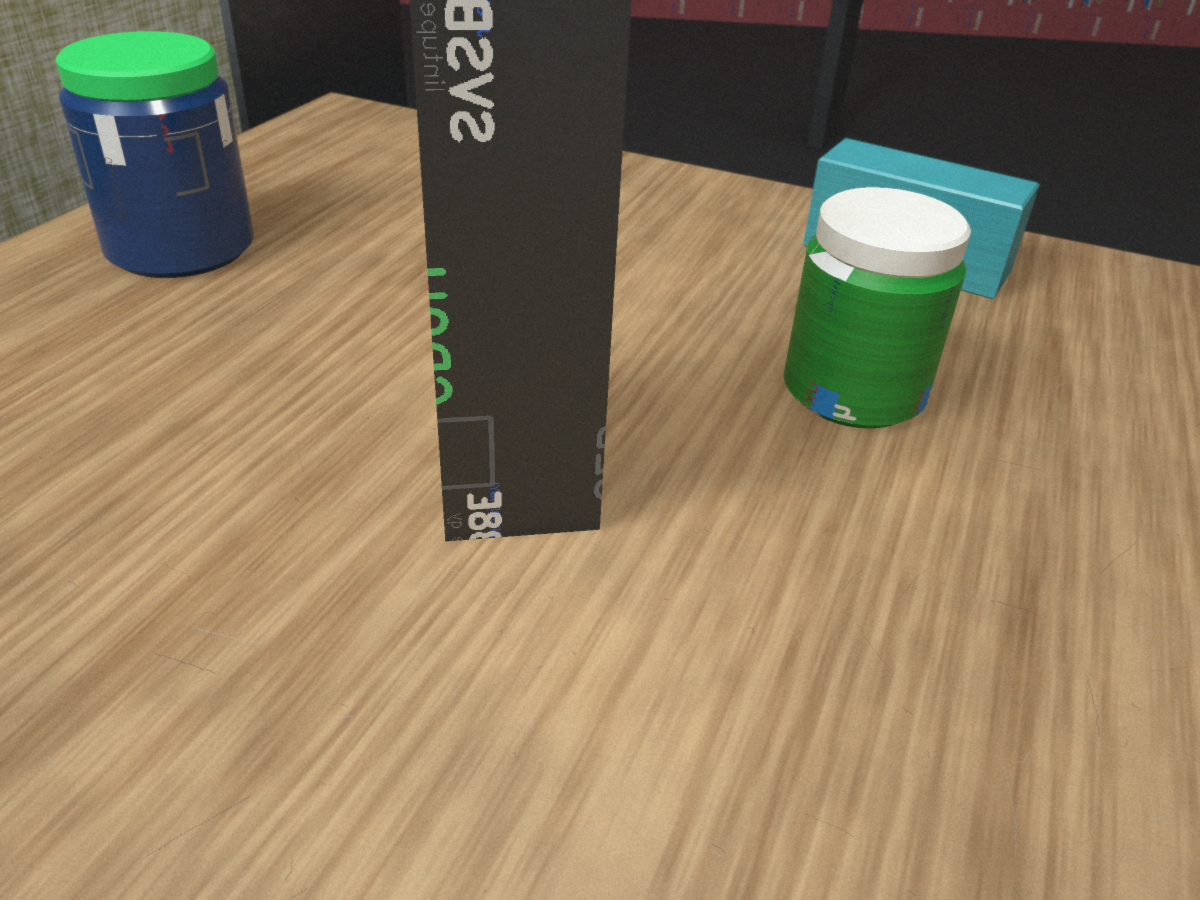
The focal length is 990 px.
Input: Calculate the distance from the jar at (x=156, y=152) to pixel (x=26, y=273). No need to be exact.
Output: ~11 cm
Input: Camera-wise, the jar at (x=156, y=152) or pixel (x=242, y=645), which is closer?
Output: Pixel (x=242, y=645) is in front.
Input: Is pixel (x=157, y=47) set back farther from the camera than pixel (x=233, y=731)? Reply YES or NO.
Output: YES
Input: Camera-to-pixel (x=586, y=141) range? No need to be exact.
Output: 30 cm.
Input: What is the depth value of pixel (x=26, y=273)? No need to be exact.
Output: 55 cm or so.
